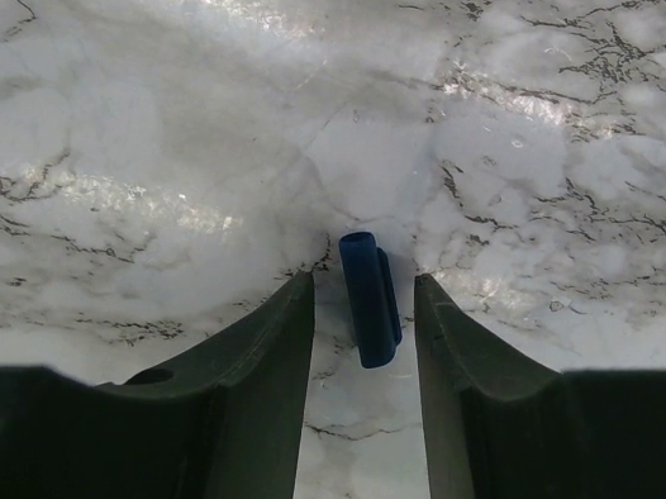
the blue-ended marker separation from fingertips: 0.2 inches.
